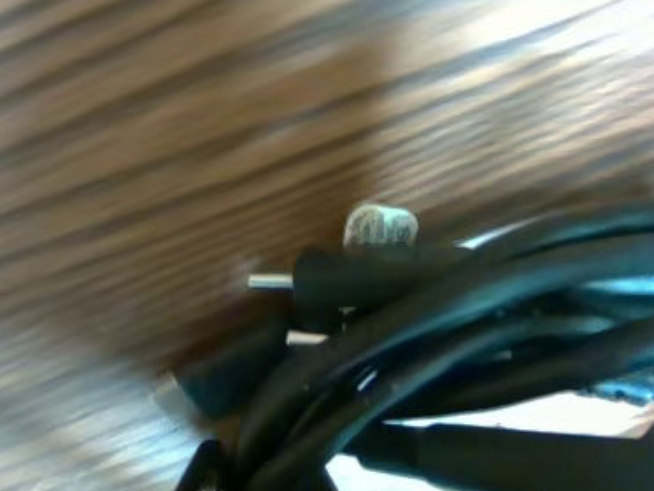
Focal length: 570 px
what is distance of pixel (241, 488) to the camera 0.084 m
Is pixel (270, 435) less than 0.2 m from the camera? yes
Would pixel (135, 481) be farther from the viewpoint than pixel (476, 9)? yes
